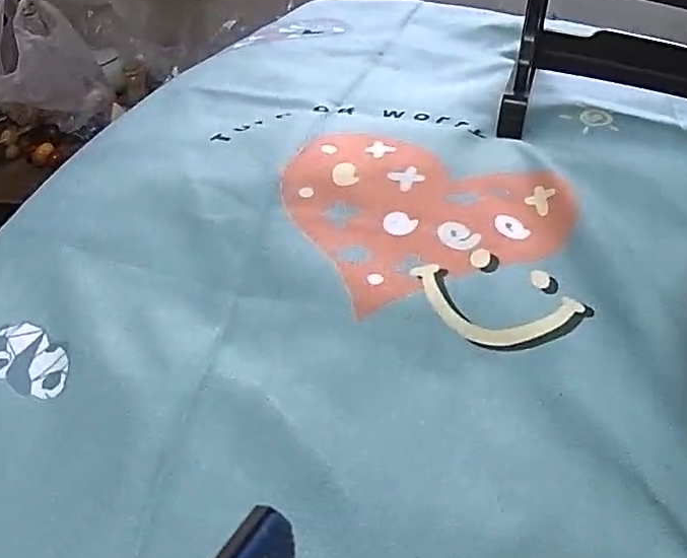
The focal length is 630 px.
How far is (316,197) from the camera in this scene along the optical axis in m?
0.318

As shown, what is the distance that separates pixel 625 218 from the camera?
307 mm

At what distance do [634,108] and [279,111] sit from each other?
0.265 meters

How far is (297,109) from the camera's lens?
1.316ft

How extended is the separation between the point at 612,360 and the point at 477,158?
0.159 meters

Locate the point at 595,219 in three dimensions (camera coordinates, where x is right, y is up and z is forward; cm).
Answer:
(12.9, 3.3, 30.5)

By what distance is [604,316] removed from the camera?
26.0 cm

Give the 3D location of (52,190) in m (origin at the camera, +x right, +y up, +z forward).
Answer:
(-0.177, 0.054, 0.341)

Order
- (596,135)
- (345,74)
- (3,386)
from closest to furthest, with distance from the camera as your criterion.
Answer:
(3,386), (596,135), (345,74)

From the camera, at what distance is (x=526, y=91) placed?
402 mm

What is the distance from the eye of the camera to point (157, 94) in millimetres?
437

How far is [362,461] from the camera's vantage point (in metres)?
0.210

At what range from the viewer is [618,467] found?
19.9 centimetres

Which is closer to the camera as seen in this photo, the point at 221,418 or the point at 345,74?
the point at 221,418

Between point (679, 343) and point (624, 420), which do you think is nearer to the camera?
point (624, 420)

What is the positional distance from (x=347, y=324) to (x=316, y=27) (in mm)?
395

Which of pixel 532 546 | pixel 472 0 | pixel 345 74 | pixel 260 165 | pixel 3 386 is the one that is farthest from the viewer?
pixel 472 0

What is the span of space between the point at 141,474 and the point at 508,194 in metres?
0.233

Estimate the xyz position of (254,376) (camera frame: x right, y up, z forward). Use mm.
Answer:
(-36, -37, 240)

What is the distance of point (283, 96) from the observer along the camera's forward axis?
419mm

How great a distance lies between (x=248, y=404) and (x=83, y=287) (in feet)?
0.361

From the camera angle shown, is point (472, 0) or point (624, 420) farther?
point (472, 0)

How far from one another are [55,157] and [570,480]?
3.446 feet
